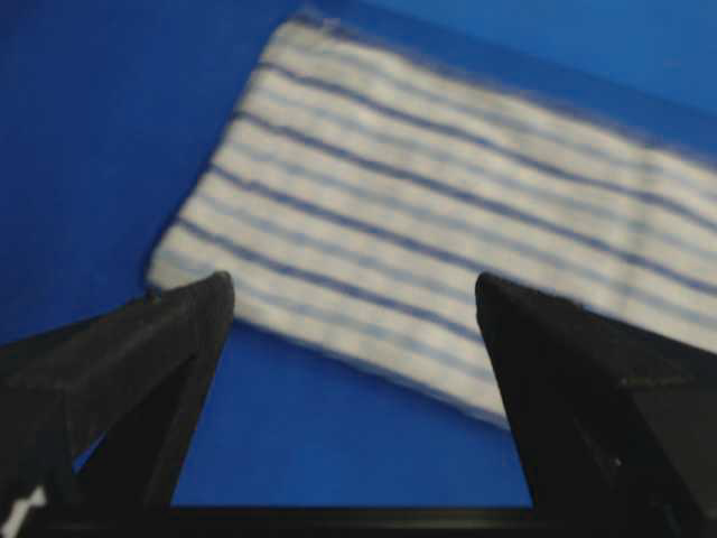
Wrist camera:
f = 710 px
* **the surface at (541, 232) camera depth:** 10.8 in
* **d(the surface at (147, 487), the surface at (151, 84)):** 8.2 in
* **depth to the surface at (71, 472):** 3.7 in
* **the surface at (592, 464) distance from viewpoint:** 5.0 in
